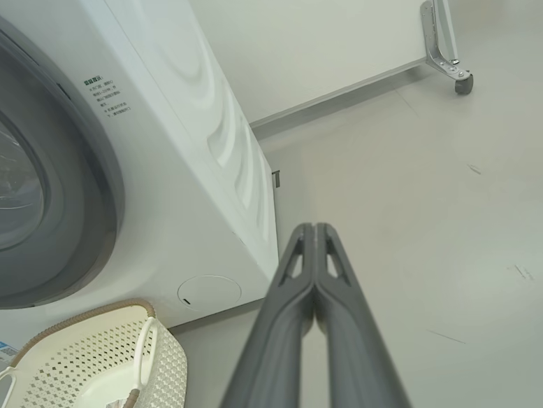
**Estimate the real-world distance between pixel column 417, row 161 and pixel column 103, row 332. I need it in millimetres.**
723 millimetres

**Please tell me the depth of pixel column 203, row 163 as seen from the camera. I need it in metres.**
0.474 metres

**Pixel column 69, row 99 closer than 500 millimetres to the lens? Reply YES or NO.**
YES

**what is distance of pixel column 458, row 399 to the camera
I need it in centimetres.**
41.1 centimetres

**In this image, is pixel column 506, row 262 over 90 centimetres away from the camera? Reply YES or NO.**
NO

